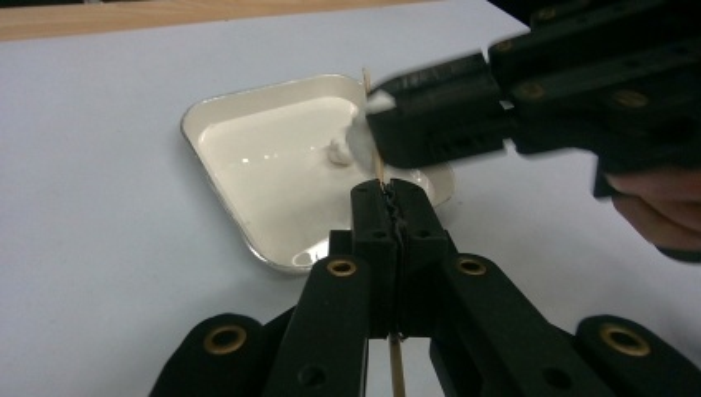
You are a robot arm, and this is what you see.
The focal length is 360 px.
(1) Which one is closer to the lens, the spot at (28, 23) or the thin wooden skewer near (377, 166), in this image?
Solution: thin wooden skewer near (377, 166)
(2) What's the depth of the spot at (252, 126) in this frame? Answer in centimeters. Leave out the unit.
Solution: 26.8
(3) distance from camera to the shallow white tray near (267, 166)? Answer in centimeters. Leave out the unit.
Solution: 24.7
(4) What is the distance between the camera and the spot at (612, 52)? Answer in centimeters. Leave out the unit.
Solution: 11.6
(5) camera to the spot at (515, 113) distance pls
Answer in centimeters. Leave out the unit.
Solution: 10.1
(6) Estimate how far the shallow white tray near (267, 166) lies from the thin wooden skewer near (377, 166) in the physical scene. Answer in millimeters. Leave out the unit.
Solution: 145
